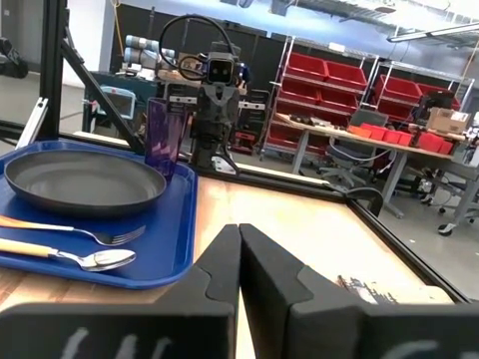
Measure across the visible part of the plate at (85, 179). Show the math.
Real span ≈ 23.1 cm
Opposite edges: (5, 177), (164, 189)
Apparent span = √((164 - 5)² + (189 - 177)²) = 159 px
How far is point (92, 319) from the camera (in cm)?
3.4
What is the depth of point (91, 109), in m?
2.637
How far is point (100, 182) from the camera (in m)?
0.569
